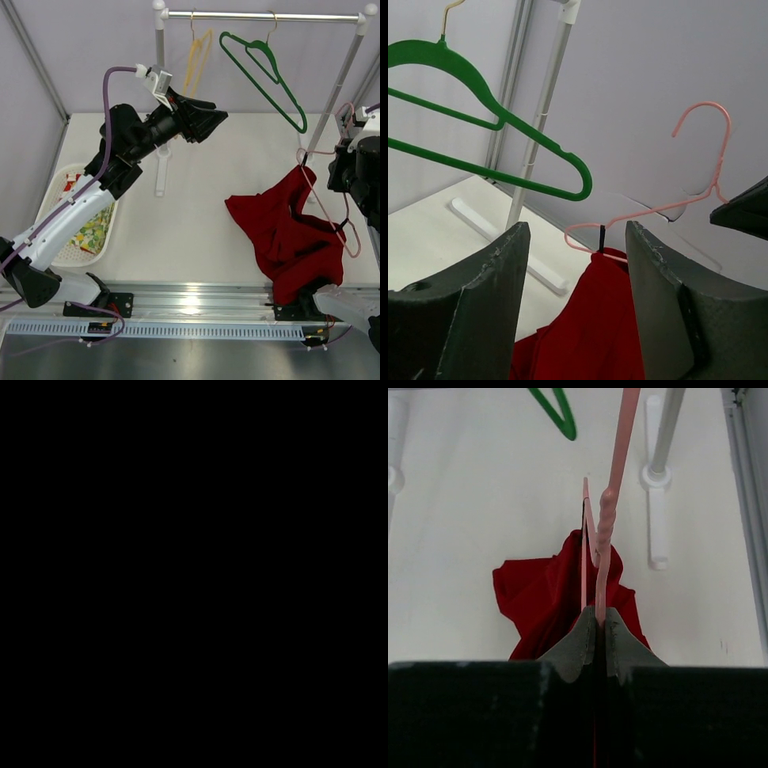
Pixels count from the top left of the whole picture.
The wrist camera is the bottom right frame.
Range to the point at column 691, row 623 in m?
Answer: About 0.545 meters.
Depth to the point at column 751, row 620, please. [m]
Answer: Roughly 0.537 meters from the viewpoint.
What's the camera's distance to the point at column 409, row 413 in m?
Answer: Its depth is about 0.713 meters.
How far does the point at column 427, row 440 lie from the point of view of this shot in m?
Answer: Approximately 0.691 meters.
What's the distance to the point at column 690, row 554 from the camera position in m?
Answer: The point at column 690, row 554 sits about 0.578 meters away.
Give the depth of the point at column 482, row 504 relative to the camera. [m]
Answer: Maybe 0.640 meters.
